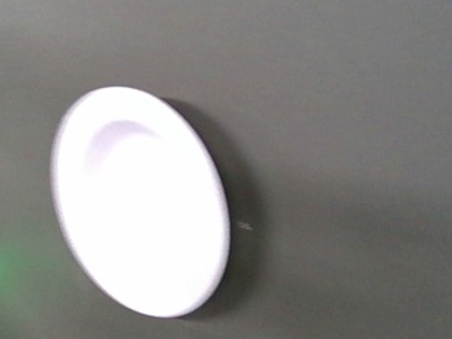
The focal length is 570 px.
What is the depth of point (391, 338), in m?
0.42
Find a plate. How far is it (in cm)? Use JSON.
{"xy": [141, 206], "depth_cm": 54.7}
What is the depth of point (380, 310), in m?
0.42
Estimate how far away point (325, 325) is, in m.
0.46
